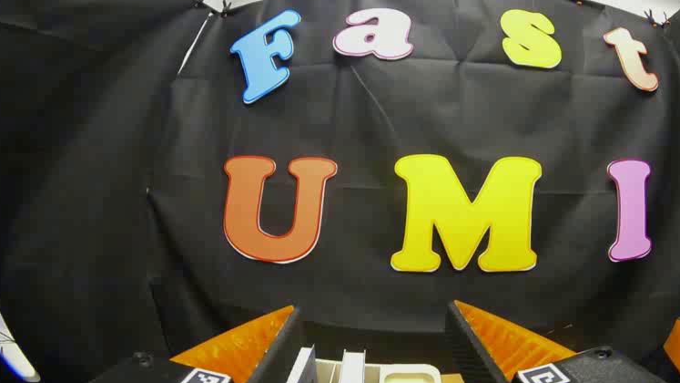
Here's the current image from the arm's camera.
(1) depth from camera for the surface at x=485, y=216
Solution: 52.9cm.
(2) does the surface at x=353, y=118 sit closer to the lens than the surface at x=506, y=227 does
Solution: No.
(3) So how far away from us is the surface at x=305, y=159 in this picture?
Solution: 65.0cm.
(4) How far is the surface at x=546, y=5 from where the picture was taken?
Solution: 50.8cm.
